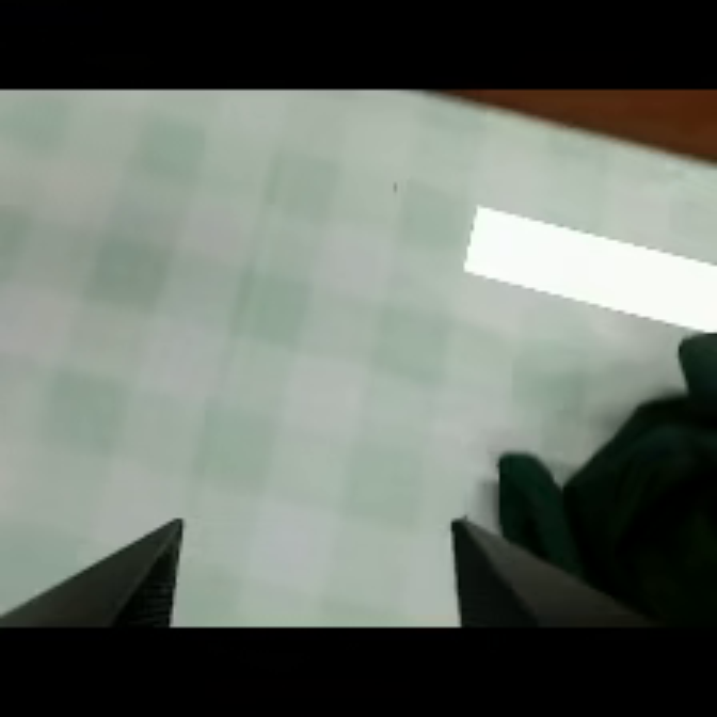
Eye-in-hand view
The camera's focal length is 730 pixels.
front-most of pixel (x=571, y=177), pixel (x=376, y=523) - Pixel (x=376, y=523).
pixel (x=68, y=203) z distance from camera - 0.422 m.
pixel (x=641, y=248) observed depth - 0.447 m.
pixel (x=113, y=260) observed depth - 0.413 m.
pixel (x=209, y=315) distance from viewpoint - 0.408 m.
